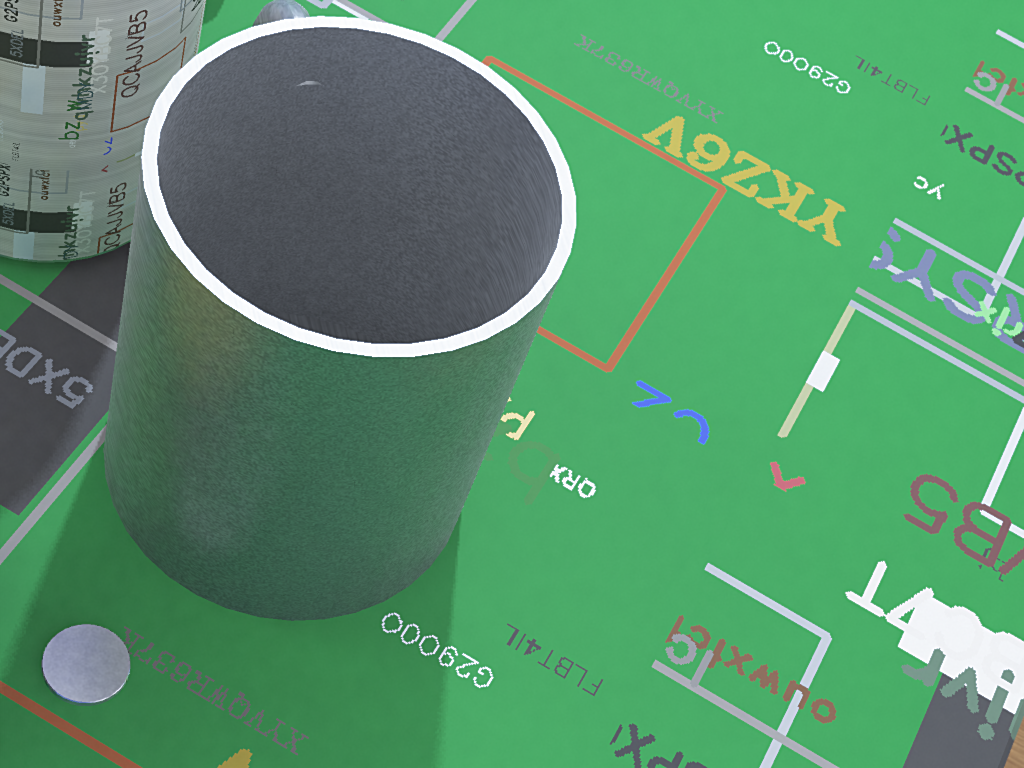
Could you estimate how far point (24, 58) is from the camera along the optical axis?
1.472ft

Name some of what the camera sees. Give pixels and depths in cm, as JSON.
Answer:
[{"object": "coin", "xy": [85, 665], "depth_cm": 45.2}]

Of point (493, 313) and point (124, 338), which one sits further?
point (493, 313)

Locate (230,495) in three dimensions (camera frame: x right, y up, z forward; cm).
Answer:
(-6.2, -2.5, 43.2)

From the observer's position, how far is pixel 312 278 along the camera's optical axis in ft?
1.663

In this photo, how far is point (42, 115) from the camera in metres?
0.464

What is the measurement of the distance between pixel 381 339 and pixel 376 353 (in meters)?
0.134

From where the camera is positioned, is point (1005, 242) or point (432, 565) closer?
point (432, 565)

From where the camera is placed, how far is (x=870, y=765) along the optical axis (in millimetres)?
488

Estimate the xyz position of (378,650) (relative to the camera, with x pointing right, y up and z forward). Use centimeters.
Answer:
(-3.2, -6.4, 47.4)

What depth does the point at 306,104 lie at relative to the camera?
0.452 meters

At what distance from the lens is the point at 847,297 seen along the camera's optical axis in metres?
0.576

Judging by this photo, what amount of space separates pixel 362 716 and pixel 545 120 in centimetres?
20.5

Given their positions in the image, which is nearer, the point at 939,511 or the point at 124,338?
the point at 124,338

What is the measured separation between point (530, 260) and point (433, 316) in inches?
2.43

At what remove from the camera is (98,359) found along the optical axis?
1.647 feet

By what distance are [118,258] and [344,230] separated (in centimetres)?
7.0

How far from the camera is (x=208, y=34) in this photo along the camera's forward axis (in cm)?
57.5
